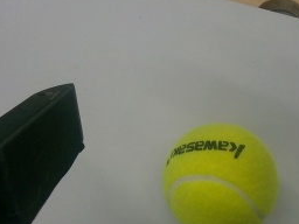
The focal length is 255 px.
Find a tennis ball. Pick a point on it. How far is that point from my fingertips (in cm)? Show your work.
Where the fingertips would meet: at (207, 111), depth: about 11.2 cm
Tennis ball: at (221, 179), depth: about 12.4 cm
Forward = object depth - fingertip depth = 12.4 - 11.2 = 1.2 cm
Right of the fingertips: about 0.8 cm
Down from the fingertips: about 3.4 cm
Distance = sqrt(forward^2 + right^2 + down^2) = sqrt(1.2^2 + 0.8^2 + 3.4^2) = 3.7 cm
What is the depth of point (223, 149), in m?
0.130
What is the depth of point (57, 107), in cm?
7.3
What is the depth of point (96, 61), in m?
0.253
